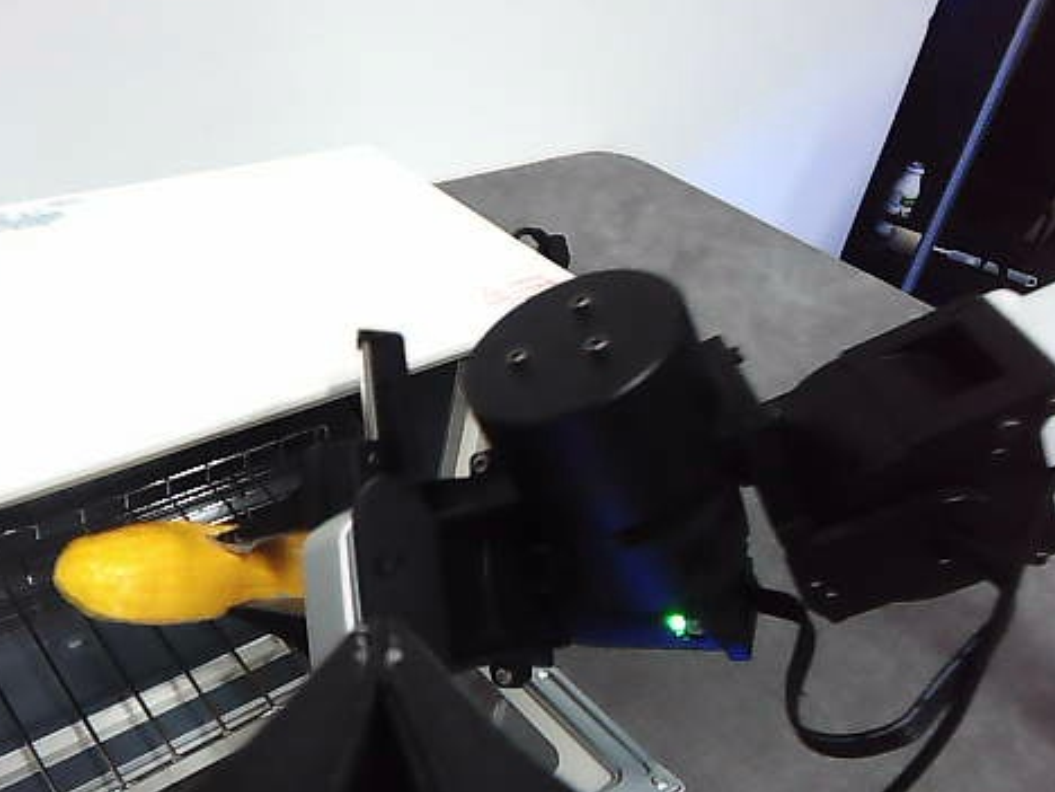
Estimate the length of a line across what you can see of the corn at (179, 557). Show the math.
True size ~ 4.1 cm
Edges: (177, 520), (184, 623)
Size in the image = sqrt((184 - 177)**2 + (623 - 520)**2) = 103 px
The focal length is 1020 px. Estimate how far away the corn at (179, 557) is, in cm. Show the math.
Distance from the camera = focal length * true size / size in the image = 1020 * 4.1 / 103 = 40.6 cm
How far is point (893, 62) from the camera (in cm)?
141.8
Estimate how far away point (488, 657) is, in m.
0.303
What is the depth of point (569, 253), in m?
0.944
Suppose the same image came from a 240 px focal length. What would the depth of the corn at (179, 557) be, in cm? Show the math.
Distance from the camera = focal length * true size / size in the image = 240 * 4.1 / 103 = 9.6 cm
